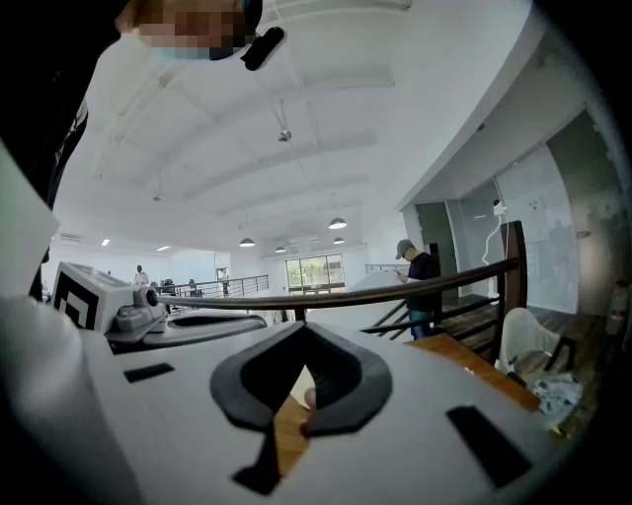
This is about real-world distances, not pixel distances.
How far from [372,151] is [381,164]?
0.434 meters

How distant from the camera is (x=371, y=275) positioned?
6.950 feet

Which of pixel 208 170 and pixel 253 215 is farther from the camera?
pixel 253 215

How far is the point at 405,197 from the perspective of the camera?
7.361 feet

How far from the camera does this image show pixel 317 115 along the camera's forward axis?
2073 mm

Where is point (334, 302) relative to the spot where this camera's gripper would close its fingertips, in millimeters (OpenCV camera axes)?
(148, 221, 664)

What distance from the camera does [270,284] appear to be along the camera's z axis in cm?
706.7

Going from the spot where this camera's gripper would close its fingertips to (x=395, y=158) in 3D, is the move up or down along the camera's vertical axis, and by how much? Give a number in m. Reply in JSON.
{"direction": "up", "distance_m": 1.674}

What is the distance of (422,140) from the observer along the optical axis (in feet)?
4.247

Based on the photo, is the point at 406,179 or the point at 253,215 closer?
the point at 406,179

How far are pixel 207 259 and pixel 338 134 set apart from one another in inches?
243.75

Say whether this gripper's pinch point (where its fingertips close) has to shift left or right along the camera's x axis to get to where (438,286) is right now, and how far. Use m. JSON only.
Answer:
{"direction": "right", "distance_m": 0.720}

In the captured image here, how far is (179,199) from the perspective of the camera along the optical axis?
3.530 meters

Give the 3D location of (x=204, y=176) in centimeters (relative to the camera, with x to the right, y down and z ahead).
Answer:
(-248.0, -181.7, 295.3)

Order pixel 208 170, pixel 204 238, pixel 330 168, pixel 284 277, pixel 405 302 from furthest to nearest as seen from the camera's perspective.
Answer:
pixel 284 277, pixel 204 238, pixel 330 168, pixel 208 170, pixel 405 302

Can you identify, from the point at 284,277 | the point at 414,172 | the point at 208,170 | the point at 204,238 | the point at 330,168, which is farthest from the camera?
the point at 284,277

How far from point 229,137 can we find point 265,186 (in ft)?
6.027

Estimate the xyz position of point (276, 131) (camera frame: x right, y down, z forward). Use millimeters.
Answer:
(-572, -2148, 2224)

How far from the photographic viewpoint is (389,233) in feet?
13.113

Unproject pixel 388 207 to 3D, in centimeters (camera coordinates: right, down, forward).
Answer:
(182.1, -99.1, 306.5)

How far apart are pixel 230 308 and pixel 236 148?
296.5cm

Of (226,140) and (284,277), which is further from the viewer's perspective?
(284,277)

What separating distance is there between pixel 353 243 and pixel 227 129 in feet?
20.614

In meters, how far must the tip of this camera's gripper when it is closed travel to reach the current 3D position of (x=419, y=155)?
2.367

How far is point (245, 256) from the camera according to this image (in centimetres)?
644.7

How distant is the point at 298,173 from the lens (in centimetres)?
353.7

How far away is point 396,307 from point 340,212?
4.543m
